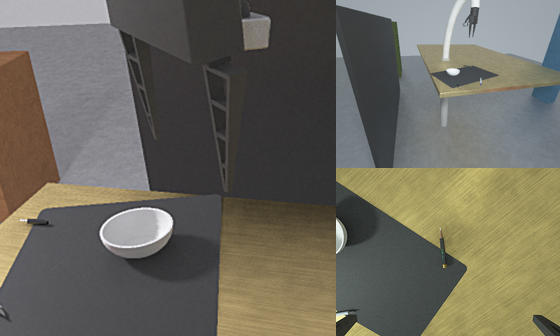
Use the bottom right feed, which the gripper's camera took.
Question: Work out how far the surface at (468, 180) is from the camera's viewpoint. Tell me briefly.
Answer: From the lens, the surface at (468, 180) is about 29.8 cm away.

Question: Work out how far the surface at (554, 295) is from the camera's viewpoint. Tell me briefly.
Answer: From the lens, the surface at (554, 295) is about 33.6 cm away.

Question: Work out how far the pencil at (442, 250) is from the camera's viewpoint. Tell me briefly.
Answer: From the lens, the pencil at (442, 250) is about 31.4 cm away.

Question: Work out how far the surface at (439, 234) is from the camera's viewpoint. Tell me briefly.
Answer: From the lens, the surface at (439, 234) is about 31.9 cm away.

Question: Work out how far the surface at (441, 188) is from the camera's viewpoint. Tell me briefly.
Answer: From the lens, the surface at (441, 188) is about 30.3 cm away.

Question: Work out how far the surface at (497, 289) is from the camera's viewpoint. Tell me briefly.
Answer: From the lens, the surface at (497, 289) is about 33.8 cm away.

